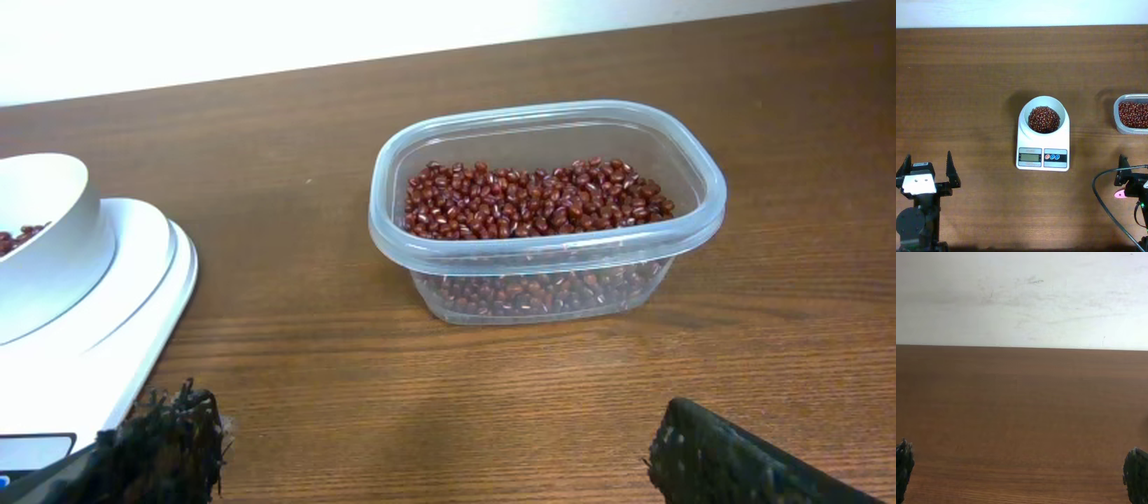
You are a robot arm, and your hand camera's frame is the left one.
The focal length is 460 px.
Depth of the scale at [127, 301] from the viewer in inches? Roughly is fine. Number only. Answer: 9
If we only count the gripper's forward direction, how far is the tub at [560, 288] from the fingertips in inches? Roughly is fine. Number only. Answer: 4
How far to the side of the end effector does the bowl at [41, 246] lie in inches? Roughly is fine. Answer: left: 7
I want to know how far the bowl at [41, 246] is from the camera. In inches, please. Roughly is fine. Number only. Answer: 8
